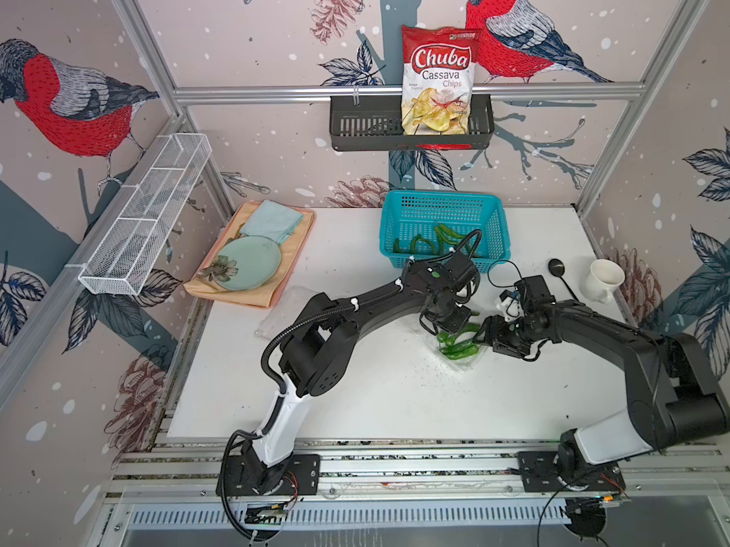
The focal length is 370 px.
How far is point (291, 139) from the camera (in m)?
1.078
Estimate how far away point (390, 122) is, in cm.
106.3
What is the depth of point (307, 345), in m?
0.545
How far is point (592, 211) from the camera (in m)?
1.233
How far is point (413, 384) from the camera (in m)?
0.868
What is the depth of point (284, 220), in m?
1.182
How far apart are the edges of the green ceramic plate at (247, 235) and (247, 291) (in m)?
0.192
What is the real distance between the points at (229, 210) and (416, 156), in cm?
64.2
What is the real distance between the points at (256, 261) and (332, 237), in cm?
23.1
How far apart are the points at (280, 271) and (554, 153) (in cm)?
88.6
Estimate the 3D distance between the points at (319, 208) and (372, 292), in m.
0.718
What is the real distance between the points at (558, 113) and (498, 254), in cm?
42.2
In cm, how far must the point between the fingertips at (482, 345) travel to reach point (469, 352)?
4.0
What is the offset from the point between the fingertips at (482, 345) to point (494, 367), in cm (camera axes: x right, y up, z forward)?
2.7, -5.2, -1.2
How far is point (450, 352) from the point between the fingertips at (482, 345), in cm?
8.2
